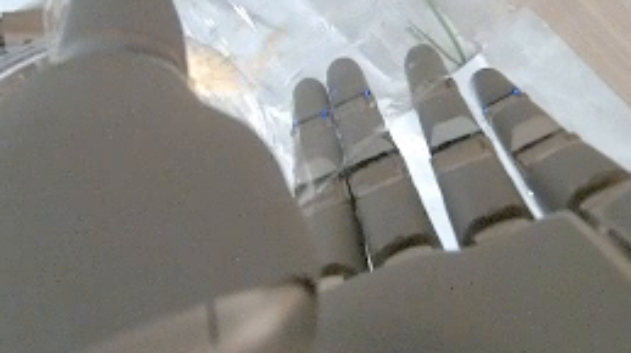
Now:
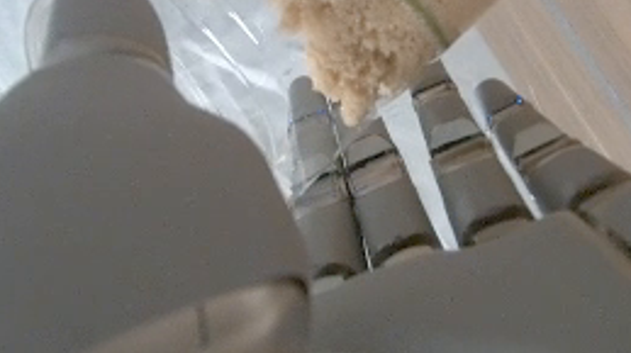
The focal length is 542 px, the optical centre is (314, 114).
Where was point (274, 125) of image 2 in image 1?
hidden
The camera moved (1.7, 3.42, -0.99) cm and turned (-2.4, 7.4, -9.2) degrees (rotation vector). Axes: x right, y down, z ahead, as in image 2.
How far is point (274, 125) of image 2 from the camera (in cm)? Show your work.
In image 1: hidden, so can't triangulate
Depth ≈ 66.0 cm
